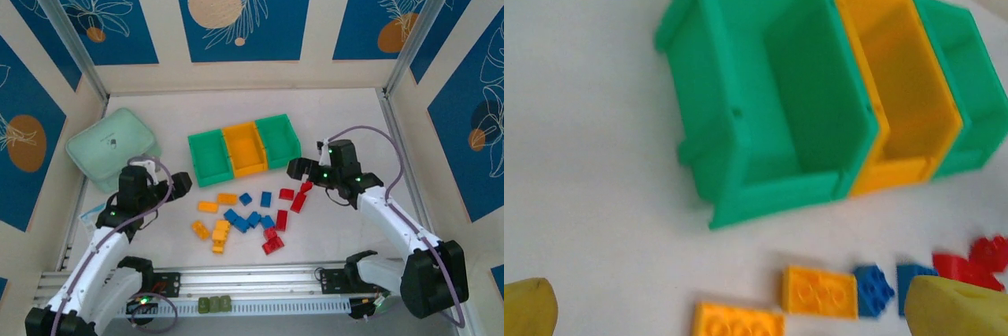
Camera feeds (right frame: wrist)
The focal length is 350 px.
**How far do the arm's fingertips sit from the yellow-orange bricks near (737, 334)?
1) 7.6 centimeters 2) 29.1 centimeters 3) 14.9 centimeters**
3)

